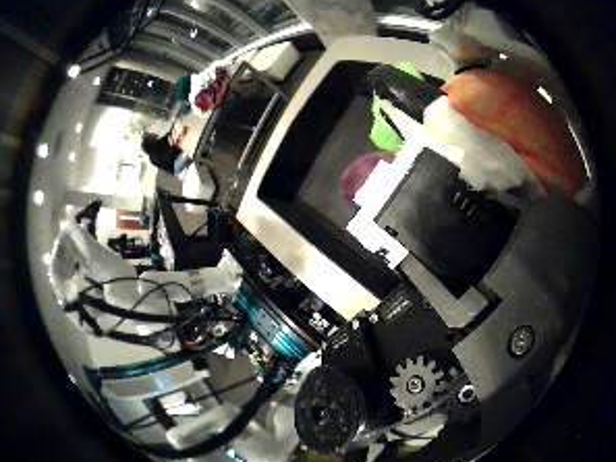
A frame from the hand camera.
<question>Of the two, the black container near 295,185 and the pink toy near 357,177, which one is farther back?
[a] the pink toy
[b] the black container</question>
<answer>b</answer>
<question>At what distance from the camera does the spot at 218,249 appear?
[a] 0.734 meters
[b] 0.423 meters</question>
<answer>a</answer>
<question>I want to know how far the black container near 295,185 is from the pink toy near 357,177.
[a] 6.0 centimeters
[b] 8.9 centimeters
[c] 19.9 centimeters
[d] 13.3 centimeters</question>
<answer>c</answer>
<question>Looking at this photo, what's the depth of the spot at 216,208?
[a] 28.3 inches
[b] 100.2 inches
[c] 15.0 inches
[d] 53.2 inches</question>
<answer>d</answer>
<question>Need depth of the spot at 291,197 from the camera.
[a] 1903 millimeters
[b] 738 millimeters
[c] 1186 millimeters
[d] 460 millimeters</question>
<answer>d</answer>
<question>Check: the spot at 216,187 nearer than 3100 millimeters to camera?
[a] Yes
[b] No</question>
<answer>a</answer>
